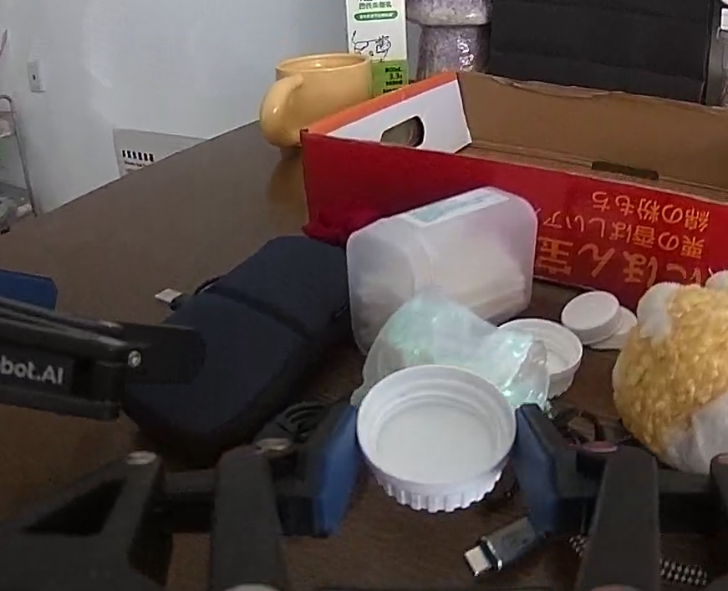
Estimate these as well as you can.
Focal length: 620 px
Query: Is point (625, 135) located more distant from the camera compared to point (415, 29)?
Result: No
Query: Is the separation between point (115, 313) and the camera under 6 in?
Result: No
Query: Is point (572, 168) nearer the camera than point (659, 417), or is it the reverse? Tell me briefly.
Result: Point (659, 417) is nearer.
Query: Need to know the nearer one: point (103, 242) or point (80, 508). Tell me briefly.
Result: Point (80, 508) is closer.
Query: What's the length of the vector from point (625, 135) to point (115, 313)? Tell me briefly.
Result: ~15.8 in
